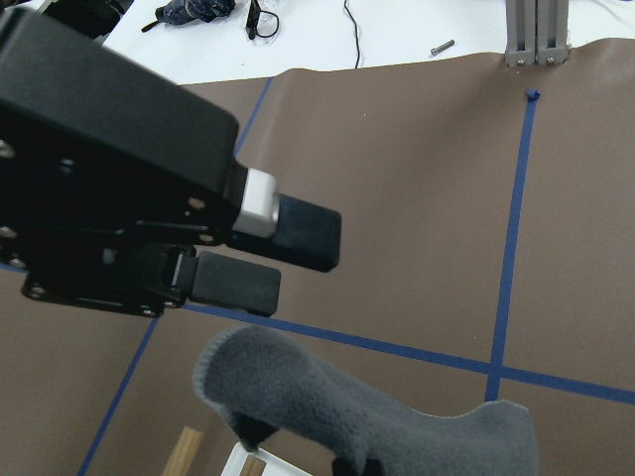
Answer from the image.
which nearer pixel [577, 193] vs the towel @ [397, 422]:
The towel @ [397, 422]
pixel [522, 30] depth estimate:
52 cm
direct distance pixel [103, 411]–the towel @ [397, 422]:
47 cm
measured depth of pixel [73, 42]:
11 cm
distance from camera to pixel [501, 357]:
40 cm
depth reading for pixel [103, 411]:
54 cm
